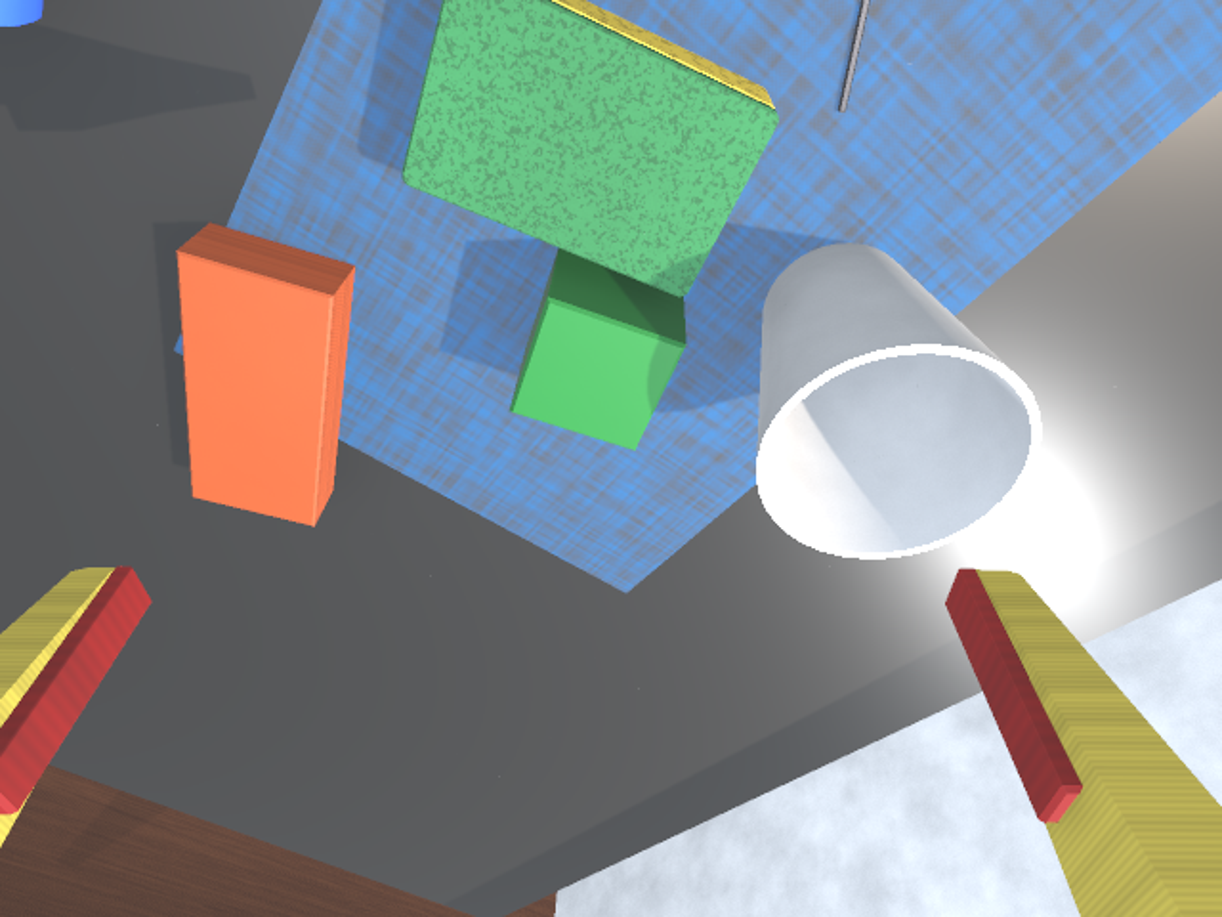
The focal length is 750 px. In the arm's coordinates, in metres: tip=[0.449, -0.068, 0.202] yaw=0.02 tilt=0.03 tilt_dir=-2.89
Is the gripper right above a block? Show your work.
Block: at (598, 352)
Going straight down, the gripper lands at: (614, 123)
Gap right in the picture: about -0.006 m
Gap up in the picture: about -0.076 m
Picture right, in the arm's axes = (cos(yaw), sin(yaw)) = (cos(0.02), sin(0.02)) = (1.000, 0.020)
Picture up, in the arm's axes = (-sin(yaw), cos(yaw)) = (-0.020, 1.000)
Move = gap right * picture right + gap up * picture up = -0.006 * (1.000, 0.020) + (-0.076) * (-0.020, 1.000) = (-0.004, -0.076) m
Goal = tip + move = (0.449, -0.068) + (-0.004, -0.076) = (0.445, -0.144) m
Length of the move = sqrt((-0.004)^2 + (-0.076)^2) = 0.076 m
Lined up (within 0.02 m)? 0.076 >= 0.02, so no
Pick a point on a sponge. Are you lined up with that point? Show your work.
Sponge: at (585, 134)
Going straight down, the gripper lands at: (614, 123)
Gap right in the picture: about -0.009 m
Gap up in the picture: about -0.003 m
Picture right, in the arm's axes = (cos(yaw), sin(yaw)) = (cos(0.02), sin(0.02)) = (1.000, 0.020)
Picture up, in the arm's axes = (-sin(yaw), cos(yaw)) = (-0.020, 1.000)
Move = gap right * picture right + gap up * picture up = -0.009 * (1.000, 0.020) + (-0.003) * (-0.020, 1.000) = (-0.009, -0.003) m
Goal = tip + move = (0.449, -0.068) + (-0.009, -0.003) = (0.440, -0.071) m
Length of the move = sqrt((-0.009)^2 + (-0.003)^2) = 0.009 m
Lined up (within 0.02 m)? 0.009 < 0.02, so yes
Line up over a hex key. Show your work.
Hex key: at (854, 56)
Going straight down, the gripper lands at: (614, 123)
Gap right in the picture: about 0.083 m
Gap up in the picture: about 0.014 m
Picture right, in the arm's axes = (cos(yaw), sin(yaw)) = (cos(0.02), sin(0.02)) = (1.000, 0.020)
Picture up, in the arm's axes = (-sin(yaw), cos(yaw)) = (-0.020, 1.000)
Move = gap right * picture right + gap up * picture up = 0.083 * (1.000, 0.020) + 0.014 * (-0.020, 1.000) = (0.083, 0.016) m
Goal = tip + move = (0.449, -0.068) + (0.083, 0.016) = (0.532, -0.052) m
Length of the move = sqrt(0.083^2 + 0.016^2) = 0.085 m
Already lined up (within 0.02 m)? 0.085 >= 0.02, so no
